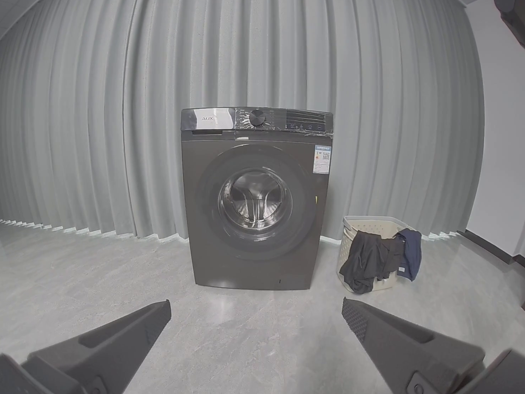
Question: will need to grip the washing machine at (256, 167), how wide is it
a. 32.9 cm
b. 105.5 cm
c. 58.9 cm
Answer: c.

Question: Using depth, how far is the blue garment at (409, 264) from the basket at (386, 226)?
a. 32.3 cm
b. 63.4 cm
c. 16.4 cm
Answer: a.

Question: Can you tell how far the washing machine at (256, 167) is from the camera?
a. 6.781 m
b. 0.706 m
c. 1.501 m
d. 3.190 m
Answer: b.

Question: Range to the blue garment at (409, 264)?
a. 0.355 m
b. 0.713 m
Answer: b.

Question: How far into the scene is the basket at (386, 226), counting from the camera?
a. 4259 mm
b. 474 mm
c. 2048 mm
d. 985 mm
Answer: d.

